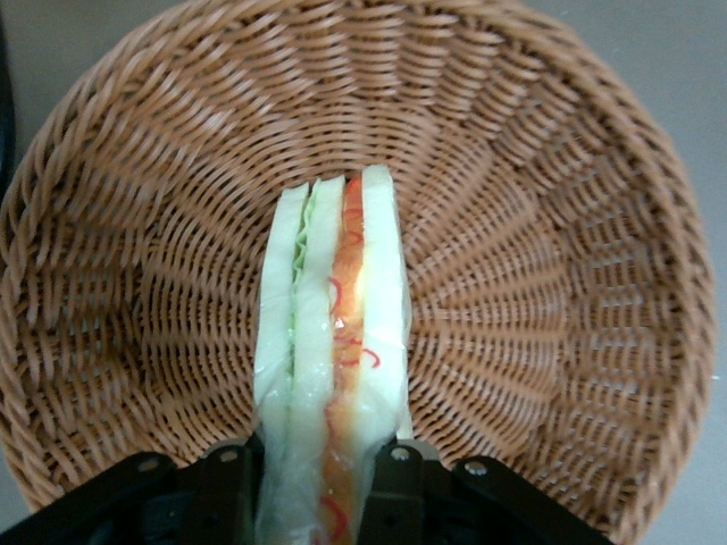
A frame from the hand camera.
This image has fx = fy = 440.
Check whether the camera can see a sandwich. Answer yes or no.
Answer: Yes
